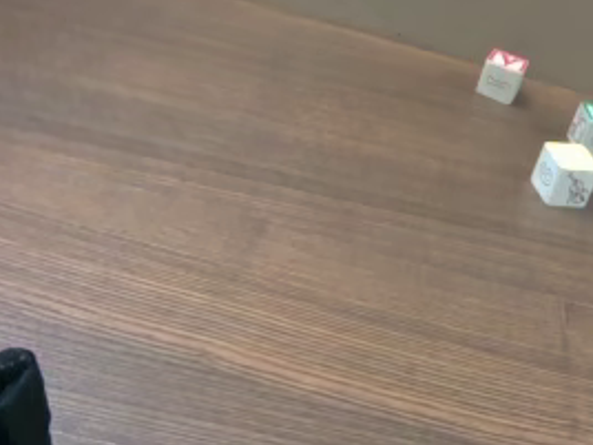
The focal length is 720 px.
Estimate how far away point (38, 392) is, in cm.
9.4
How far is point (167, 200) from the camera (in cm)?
37.8
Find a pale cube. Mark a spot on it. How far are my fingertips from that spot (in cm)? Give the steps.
Where the fingertips would meet: at (395, 387), depth: about 9.5 cm
Pale cube: at (567, 167), depth: about 45.5 cm
Forward = object depth - fingertip depth = 45.5 - 9.5 = 36.0 cm
Right of the fingertips: about 10.5 cm
Down from the fingertips: about -1.2 cm
Straight-line distance = sqrt(forward^2 + right^2 + down^2) = sqrt(36.0^2 + 10.5^2 + (-1.2)^2) = 37.5 cm
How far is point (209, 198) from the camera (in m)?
0.39
